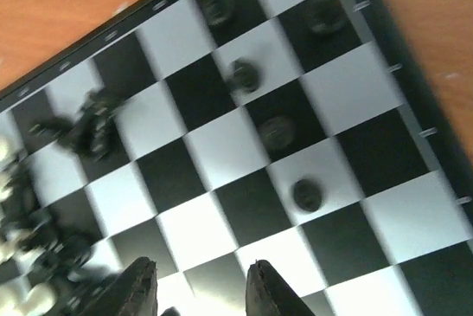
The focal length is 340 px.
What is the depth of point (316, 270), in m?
0.158
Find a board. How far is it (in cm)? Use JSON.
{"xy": [189, 195], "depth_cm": 17.3}
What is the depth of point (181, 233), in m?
0.175
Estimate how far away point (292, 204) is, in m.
0.160
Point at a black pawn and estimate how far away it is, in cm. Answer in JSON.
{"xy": [307, 193], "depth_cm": 15.4}
